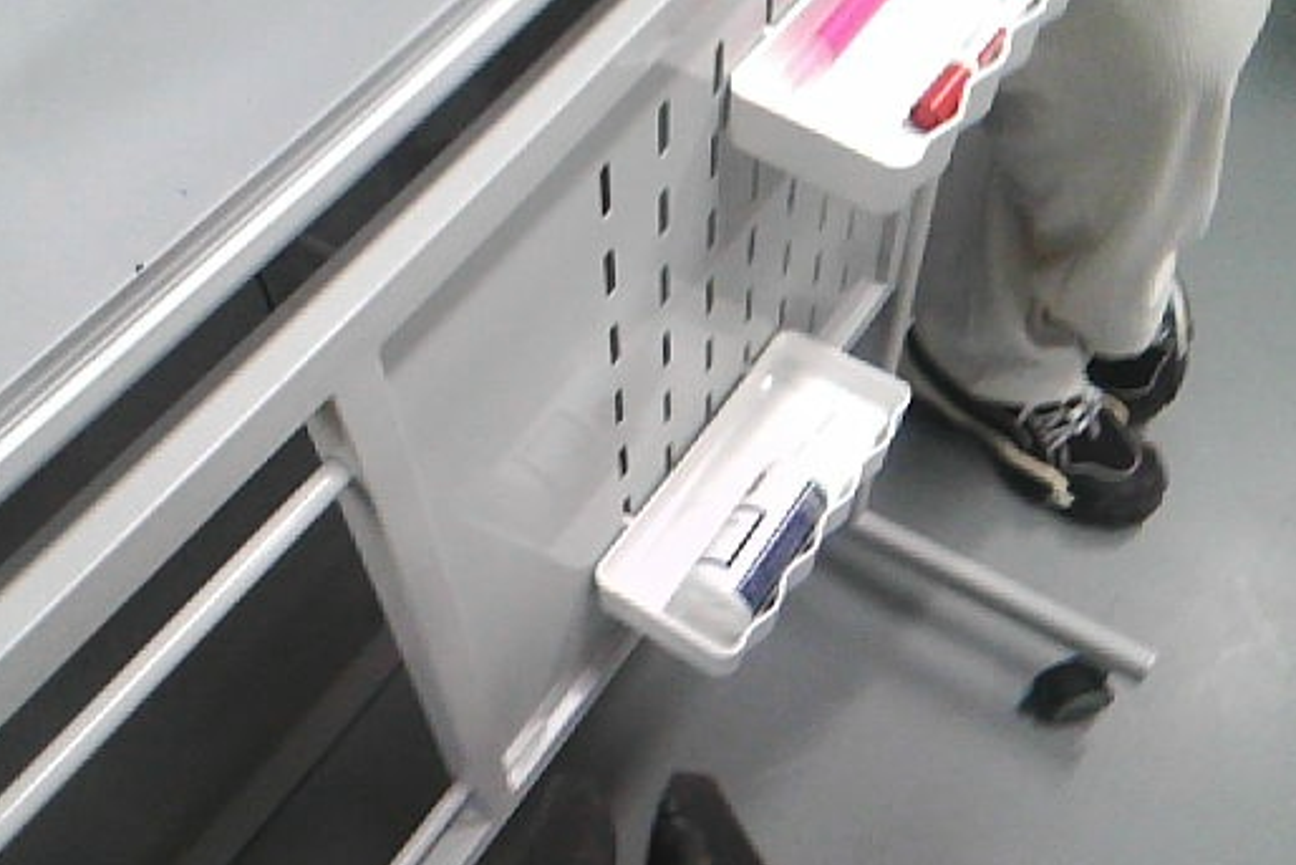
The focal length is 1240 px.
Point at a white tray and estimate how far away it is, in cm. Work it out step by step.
Pixel: (813, 397)
Edges: (688, 450), (821, 542)
Apparent size = √((821 − 688)² + (542 − 450)²) = 162 px
True size ≈ 8.9 cm
Depth = focal length × true size ÷ apparent size = 1240 × 8.9 ÷ 162 = 68.1 cm
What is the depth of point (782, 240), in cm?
66.0
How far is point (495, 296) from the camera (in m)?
0.42
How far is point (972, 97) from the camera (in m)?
0.52
